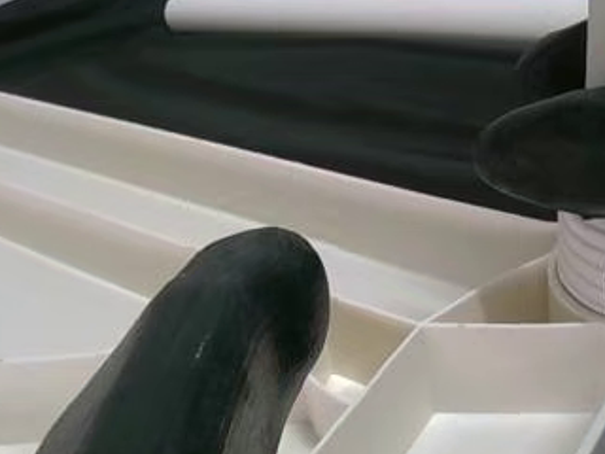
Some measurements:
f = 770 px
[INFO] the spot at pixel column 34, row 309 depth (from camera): 10in
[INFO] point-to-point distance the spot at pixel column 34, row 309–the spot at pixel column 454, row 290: 5in
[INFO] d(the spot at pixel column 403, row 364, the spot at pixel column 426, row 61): 10in
